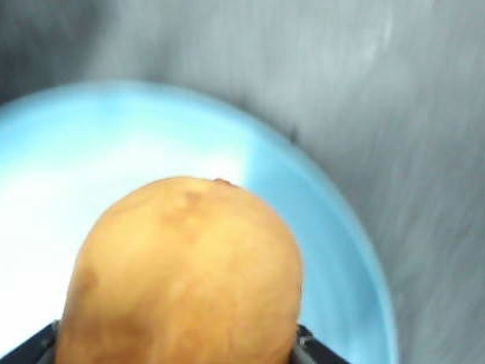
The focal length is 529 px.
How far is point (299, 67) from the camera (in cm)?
22.1
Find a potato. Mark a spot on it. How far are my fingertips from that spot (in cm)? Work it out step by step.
Where the fingertips would meet: pixel (172, 335), depth ~ 13.4 cm
Potato: pixel (175, 346), depth ~ 9.5 cm
Ahead = object depth - fingertip depth = 9.5 - 13.4 = -3.9 cm
Right of the fingertips ~ 0.1 cm
Down from the fingertips ~ -0.5 cm
Straight-line distance = sqrt(ahead**2 + right**2 + down**2) = sqrt((-3.9)**2 + 0.1**2 + (-0.5)**2) = 3.9 cm
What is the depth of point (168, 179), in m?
0.115
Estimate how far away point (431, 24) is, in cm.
21.9
